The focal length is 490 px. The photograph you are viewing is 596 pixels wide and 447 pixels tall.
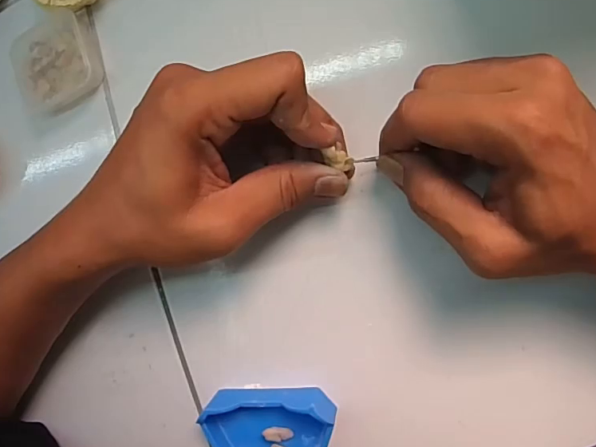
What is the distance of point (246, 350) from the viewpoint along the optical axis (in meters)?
0.286

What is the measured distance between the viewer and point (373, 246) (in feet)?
0.866

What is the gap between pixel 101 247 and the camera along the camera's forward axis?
21.7 cm

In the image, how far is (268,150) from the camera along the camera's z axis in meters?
0.248

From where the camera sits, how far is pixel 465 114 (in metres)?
0.175

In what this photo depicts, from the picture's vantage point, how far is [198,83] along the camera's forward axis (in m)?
0.189

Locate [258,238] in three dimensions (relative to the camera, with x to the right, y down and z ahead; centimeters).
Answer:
(-2.2, 0.8, 27.2)

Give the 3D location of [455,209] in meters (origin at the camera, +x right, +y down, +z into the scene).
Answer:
(0.067, -0.005, 0.202)

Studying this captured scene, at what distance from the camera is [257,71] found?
18.9 centimetres

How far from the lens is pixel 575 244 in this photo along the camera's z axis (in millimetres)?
181

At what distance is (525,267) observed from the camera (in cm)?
19.2
